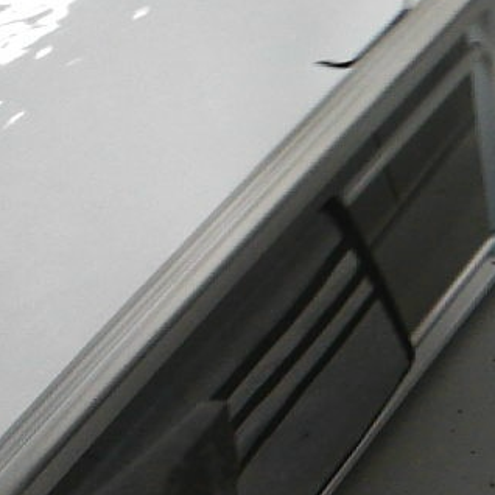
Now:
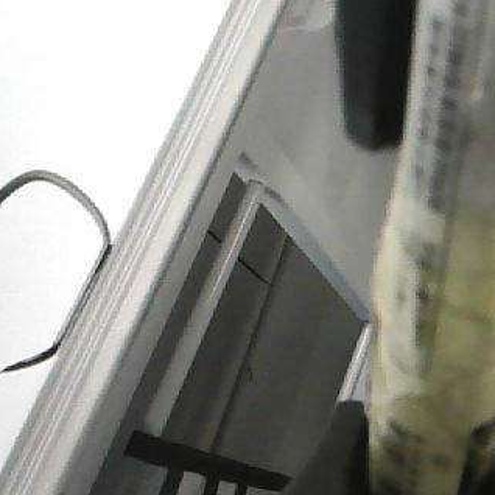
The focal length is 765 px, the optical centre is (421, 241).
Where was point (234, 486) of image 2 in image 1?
[372, 288]
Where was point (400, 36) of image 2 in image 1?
moved
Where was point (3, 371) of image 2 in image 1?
[316, 63]
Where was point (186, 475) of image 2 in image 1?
[350, 252]
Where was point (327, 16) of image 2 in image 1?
out of view
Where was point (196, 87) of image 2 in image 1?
out of view
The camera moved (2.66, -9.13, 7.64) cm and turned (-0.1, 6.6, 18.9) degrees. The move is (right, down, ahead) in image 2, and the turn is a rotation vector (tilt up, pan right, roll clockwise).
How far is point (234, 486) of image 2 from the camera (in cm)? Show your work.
In image 1: (372, 288)
Lens distortion: small
Without the rotation = (372, 288) rotated by (0.1, -6.6, -18.9) degrees = (302, 315)
Shift in y = 315 - 486 = -171 px
Pixels from centre = 315 - 241 = 74 px
Depth = (focal length * move down - pixels from centre * move ahead) / shift = (765 * (-9.13) - 74 * 7.64) / (-171) = (-6984.45 - 565.36) / (-171) = -7549.81 / (-171) = 44.2 cm
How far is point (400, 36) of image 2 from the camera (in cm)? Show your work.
In image 1: it moved, so can't triangulate
Estimated depth ≈ 6.7 cm
